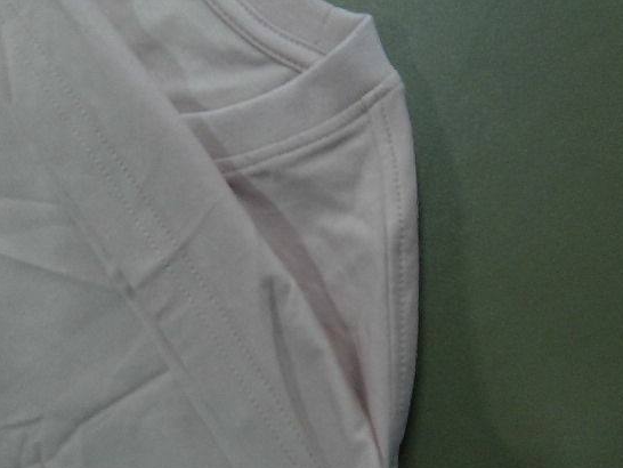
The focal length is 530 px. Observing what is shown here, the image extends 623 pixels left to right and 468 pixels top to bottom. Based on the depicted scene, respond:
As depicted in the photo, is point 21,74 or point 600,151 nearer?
point 600,151

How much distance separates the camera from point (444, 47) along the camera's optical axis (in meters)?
0.165

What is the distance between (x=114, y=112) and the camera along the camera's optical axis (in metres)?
0.173

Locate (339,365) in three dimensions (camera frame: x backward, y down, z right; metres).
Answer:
(-0.161, 0.040, 0.009)

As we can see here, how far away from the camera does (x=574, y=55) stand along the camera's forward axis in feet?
0.524

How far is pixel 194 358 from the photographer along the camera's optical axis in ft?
0.552

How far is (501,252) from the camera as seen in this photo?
0.161 m

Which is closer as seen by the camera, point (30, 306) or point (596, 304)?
point (596, 304)

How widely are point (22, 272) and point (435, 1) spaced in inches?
6.35

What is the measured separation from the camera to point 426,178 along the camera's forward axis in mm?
165

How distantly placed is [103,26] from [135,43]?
11mm

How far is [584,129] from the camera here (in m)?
0.159

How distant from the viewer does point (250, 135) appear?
0.172 m

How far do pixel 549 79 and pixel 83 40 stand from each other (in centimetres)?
14.9

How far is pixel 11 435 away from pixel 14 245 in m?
0.063

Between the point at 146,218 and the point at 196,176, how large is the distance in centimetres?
2.2

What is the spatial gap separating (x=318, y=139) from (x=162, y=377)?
0.300 ft

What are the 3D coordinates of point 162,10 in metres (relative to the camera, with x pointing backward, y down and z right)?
(-0.176, -0.074, -0.049)

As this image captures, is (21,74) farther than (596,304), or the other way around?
(21,74)

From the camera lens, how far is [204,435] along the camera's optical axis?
17.0 centimetres

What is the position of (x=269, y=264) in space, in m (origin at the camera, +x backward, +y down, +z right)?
(-0.165, 0.009, -0.013)
